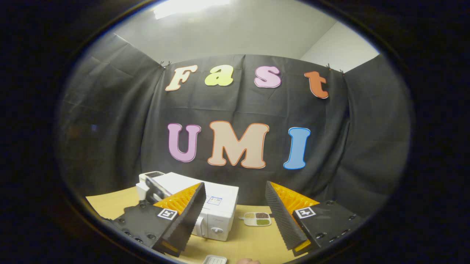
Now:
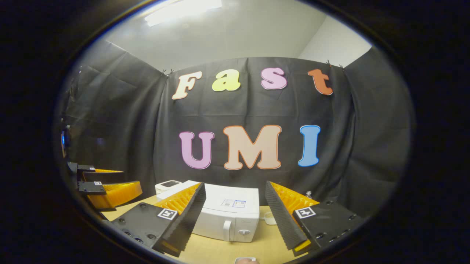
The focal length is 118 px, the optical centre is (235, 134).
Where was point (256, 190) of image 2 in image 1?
[236, 188]
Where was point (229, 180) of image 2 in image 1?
[212, 176]
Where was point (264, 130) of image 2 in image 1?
[251, 128]
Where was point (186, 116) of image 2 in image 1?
[176, 108]
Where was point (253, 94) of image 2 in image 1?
[245, 90]
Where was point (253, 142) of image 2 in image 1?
[239, 139]
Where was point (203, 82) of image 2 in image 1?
[197, 75]
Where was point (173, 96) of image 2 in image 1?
[166, 88]
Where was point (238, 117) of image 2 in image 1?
[226, 112]
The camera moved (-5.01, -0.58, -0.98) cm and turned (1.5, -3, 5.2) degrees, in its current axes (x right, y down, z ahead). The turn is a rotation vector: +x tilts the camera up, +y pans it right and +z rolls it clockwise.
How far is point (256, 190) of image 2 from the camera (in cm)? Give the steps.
In image 1: (236, 188)
Lens distortion: too large to triangulate
Estimated depth ~ 56.4 cm
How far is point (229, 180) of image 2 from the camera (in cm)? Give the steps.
In image 1: (212, 176)
Lens distortion: too large to triangulate
Estimated depth ~ 75.9 cm
